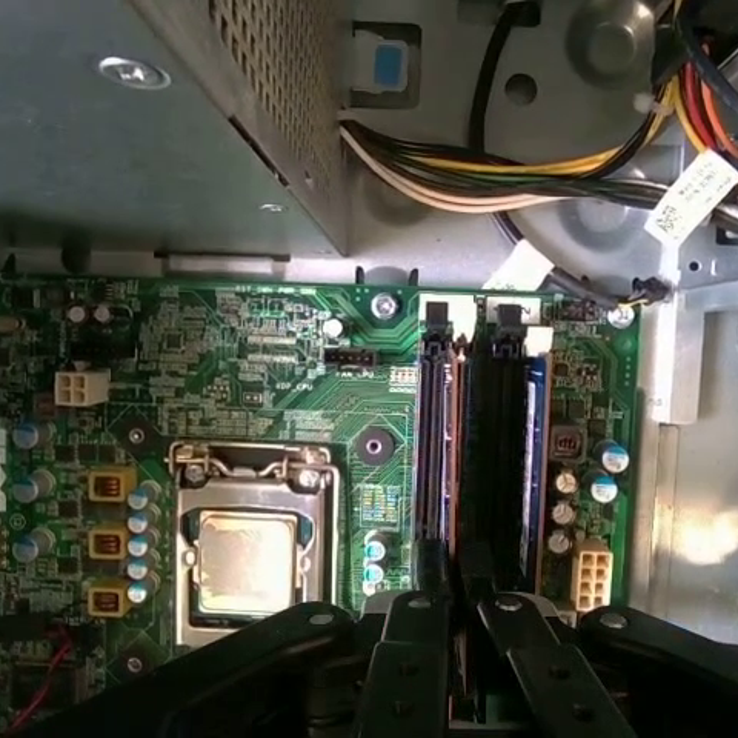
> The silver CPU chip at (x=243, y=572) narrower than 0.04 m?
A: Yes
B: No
A
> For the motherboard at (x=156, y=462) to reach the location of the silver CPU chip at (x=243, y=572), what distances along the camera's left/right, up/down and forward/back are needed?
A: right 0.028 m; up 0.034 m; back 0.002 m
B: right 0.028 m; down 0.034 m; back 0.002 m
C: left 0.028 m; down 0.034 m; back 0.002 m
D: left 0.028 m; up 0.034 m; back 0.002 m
B
